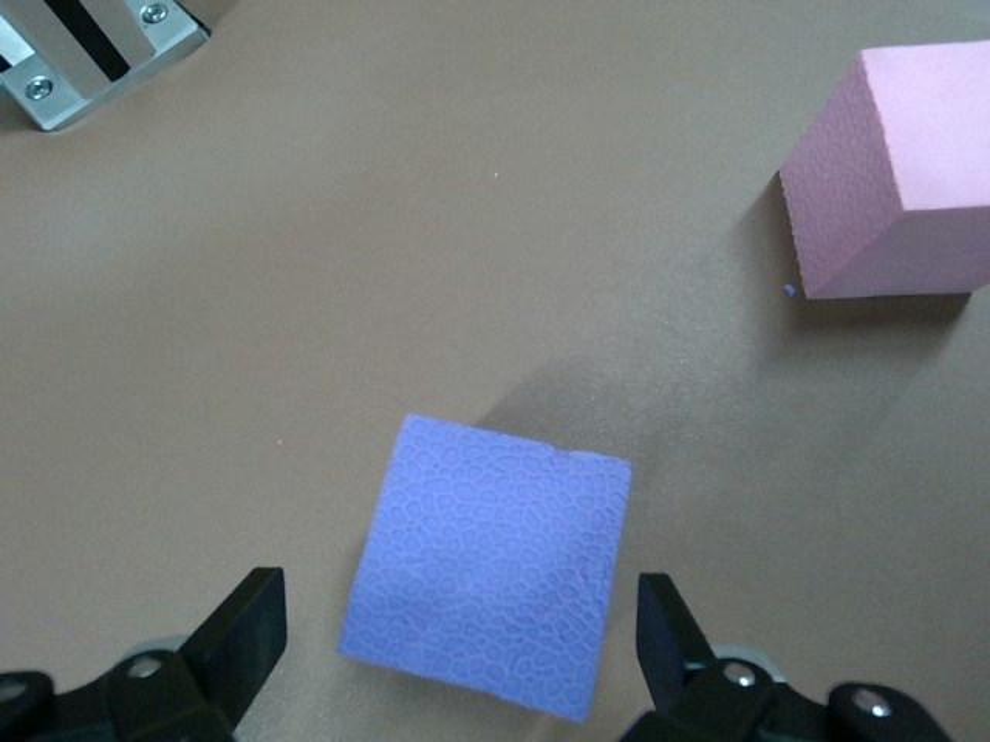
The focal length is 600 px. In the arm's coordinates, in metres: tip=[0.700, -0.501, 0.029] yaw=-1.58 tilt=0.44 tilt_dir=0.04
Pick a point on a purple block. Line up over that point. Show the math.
Purple block: at (488, 580)
Going straight down, the gripper lands at: (462, 604)
Gap right in the image: about 0.008 m
Gap up in the image: about 0.005 m
Image right, in the arm's axes = (cos(yaw), sin(yaw)) = (cos(-1.58), sin(-1.58)) = (-0.009, -1.000)
Image up, in the arm's axes = (-sin(yaw), cos(yaw)) = (1.000, -0.009)
Move = gap right * image right + gap up * image up = 0.008 * (-0.009, -1.000) + 0.005 * (1.000, -0.009) = (0.005, -0.008) m
New position = tip + move = (0.700, -0.501) + (0.005, -0.008) = (0.705, -0.509) m
Distance to move = sqrt(0.005^2 + (-0.008)^2) = 0.009 m
Lined up before the move (within 0.02 m)? 0.009 < 0.02, so yes
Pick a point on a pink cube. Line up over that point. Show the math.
Pink cube: at (897, 170)
Going straight down, the gripper lands at: (462, 604)
Gap right in the image: about 0.129 m
Gap up in the image: about 0.115 m
Image right, in the arm's axes = (cos(yaw), sin(yaw)) = (cos(-1.58), sin(-1.58)) = (-0.009, -1.000)
Image up, in the arm's axes = (-sin(yaw), cos(yaw)) = (1.000, -0.009)
Move = gap right * image right + gap up * image up = 0.129 * (-0.009, -1.000) + 0.115 * (1.000, -0.009) = (0.114, -0.130) m
New position = tip + move = (0.700, -0.501) + (0.114, -0.130) = (0.814, -0.631) m
Distance to move = sqrt(0.114^2 + (-0.130)^2) = 0.173 m
Lined up before the move (within 0.02 m)? 0.173 >= 0.02, so no
